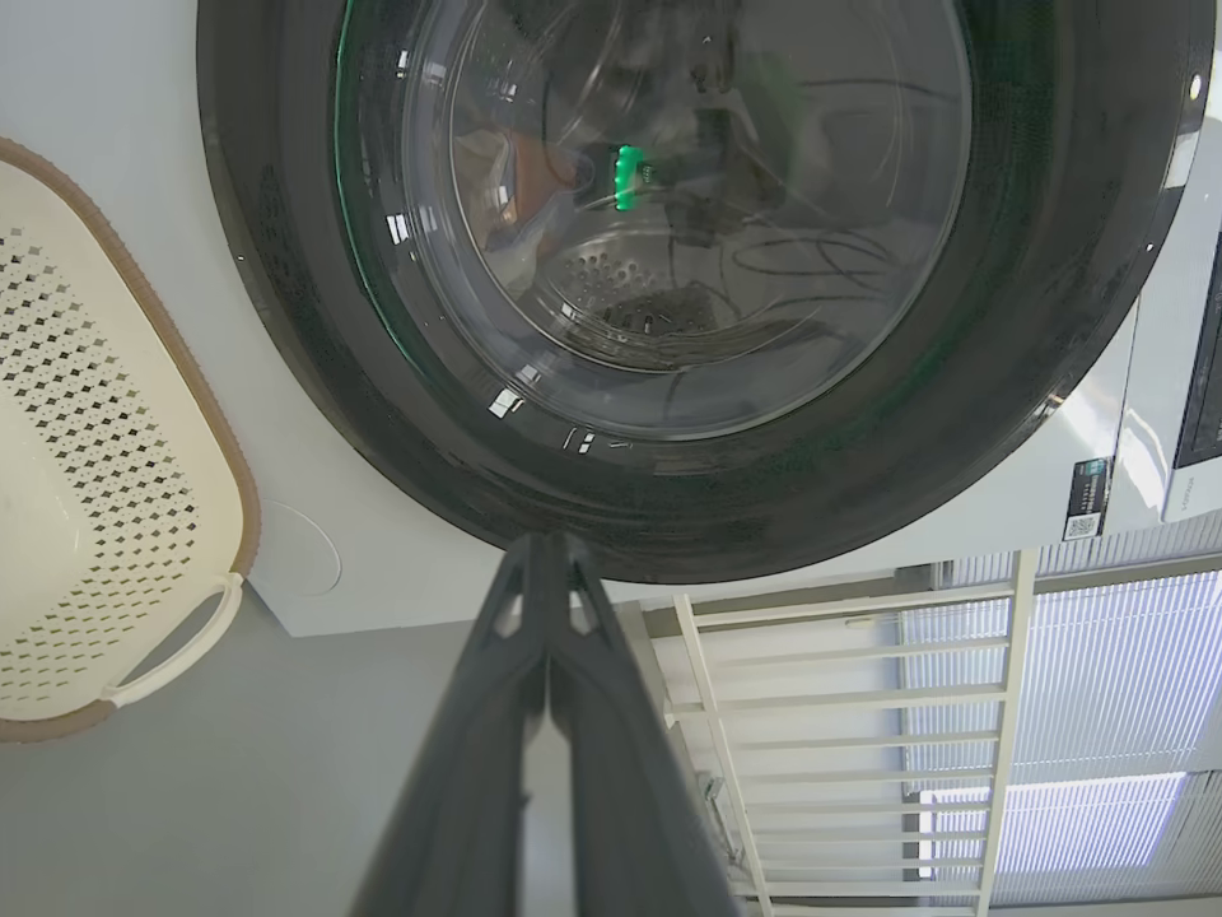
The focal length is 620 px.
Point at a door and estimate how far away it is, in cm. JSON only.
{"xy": [1021, 333], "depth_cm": 27.7}
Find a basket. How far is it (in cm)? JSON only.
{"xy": [68, 381], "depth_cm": 38.2}
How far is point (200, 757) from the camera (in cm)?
45.9
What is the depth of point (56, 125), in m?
0.332
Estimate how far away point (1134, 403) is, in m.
0.325
